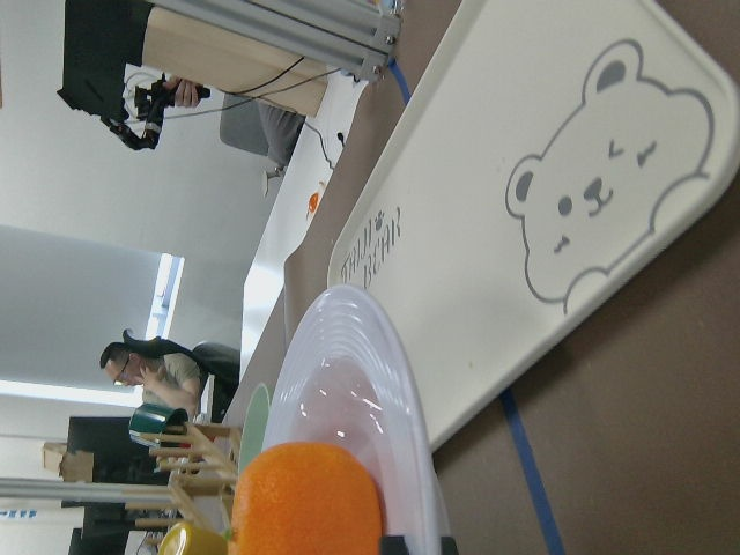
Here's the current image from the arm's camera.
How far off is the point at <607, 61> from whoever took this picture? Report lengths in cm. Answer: 26.1 centimeters
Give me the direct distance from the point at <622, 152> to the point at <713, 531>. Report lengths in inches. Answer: 6.1 inches
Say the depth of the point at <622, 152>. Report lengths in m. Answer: 0.242 meters
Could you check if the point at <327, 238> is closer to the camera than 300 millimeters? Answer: No
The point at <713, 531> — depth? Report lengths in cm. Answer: 17.8 centimeters
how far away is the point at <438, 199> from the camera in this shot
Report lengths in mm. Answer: 397 millimeters
